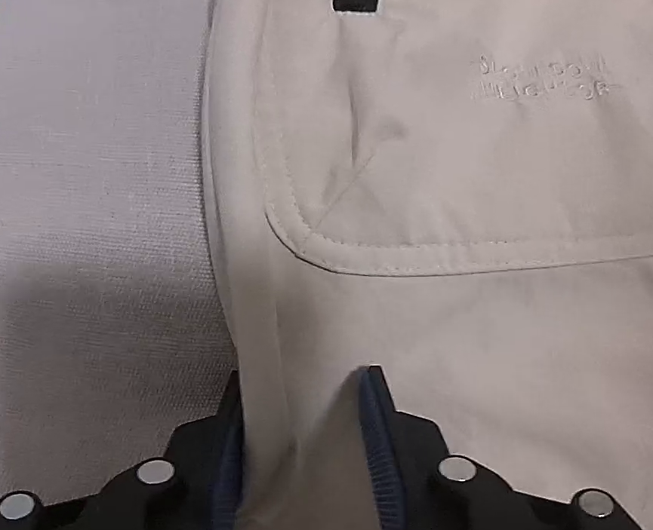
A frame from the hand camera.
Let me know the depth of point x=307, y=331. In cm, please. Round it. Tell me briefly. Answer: In this image, the depth of point x=307, y=331 is roughly 11 cm.
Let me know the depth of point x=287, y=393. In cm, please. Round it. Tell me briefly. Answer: In this image, the depth of point x=287, y=393 is roughly 11 cm.
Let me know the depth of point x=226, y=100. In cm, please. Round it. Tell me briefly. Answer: In this image, the depth of point x=226, y=100 is roughly 11 cm.
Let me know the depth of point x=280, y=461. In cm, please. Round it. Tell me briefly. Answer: In this image, the depth of point x=280, y=461 is roughly 10 cm.
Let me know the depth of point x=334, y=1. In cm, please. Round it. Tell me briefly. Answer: In this image, the depth of point x=334, y=1 is roughly 14 cm.
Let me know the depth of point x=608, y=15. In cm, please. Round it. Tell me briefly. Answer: In this image, the depth of point x=608, y=15 is roughly 17 cm.
